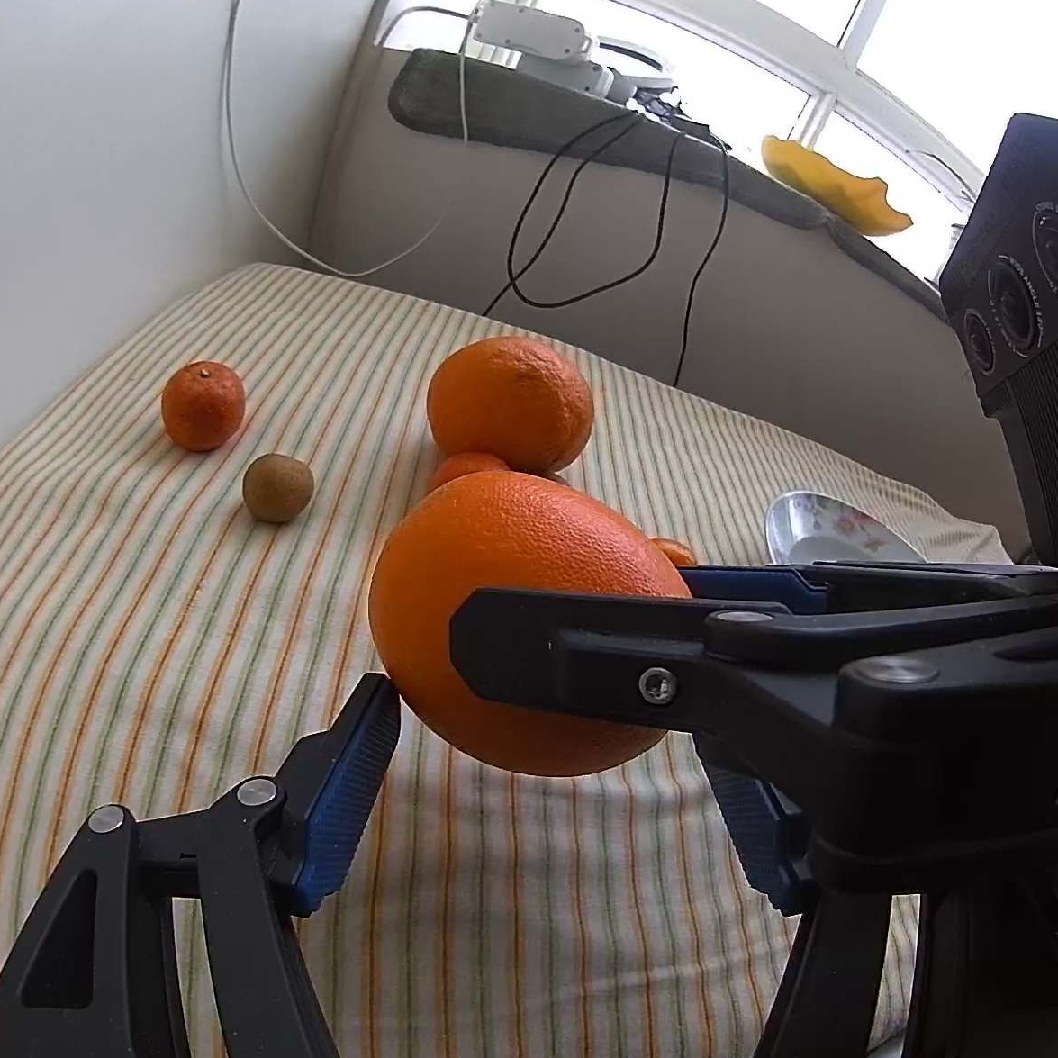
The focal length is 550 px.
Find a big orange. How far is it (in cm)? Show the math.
Location: (513, 399)
Opposite edges: (430, 383), (592, 420)
Span in pixels = √((592 − 430)² + (420 − 383)²) = 166 px
Real span ≈ 6.9 cm
Distance = focal length × real span / span in pixels = 550 × 6.9 / 166 = 22.9 cm
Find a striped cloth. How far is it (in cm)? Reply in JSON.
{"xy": [98, 630], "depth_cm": 13.0}
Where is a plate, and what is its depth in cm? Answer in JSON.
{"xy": [809, 525], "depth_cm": 28.8}
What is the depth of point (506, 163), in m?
0.41
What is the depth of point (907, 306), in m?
0.47
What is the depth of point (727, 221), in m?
0.43
